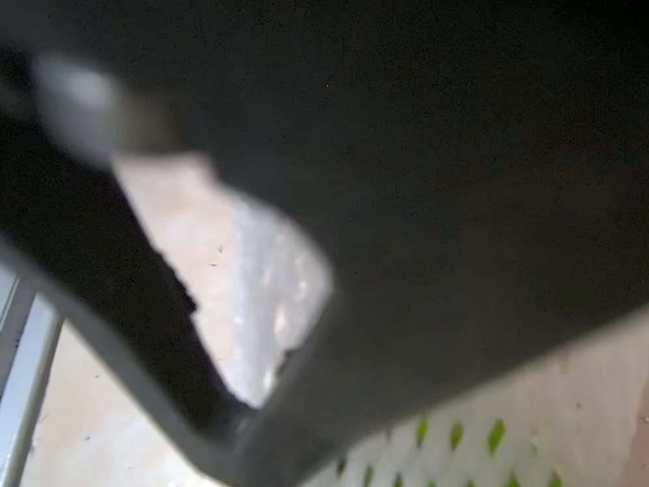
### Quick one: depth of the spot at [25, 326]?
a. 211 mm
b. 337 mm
a.

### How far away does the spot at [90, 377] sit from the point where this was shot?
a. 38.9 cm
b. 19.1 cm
b.

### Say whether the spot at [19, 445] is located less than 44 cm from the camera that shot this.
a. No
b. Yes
b.

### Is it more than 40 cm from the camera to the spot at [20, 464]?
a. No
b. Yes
a.

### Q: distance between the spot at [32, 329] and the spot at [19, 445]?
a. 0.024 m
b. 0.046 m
b.

